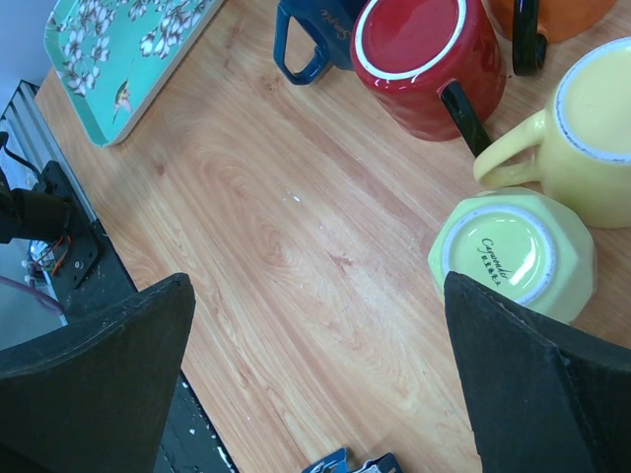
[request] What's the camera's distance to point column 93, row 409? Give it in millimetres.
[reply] approx. 87 mm
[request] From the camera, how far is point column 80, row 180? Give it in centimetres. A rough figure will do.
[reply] approx. 58 cm
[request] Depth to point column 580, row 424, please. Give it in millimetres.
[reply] approx. 71 mm
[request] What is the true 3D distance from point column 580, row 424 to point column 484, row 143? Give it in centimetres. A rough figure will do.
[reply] approx. 22 cm
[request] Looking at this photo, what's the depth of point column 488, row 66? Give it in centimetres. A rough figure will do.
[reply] approx. 26 cm
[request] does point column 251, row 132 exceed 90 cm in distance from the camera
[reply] no
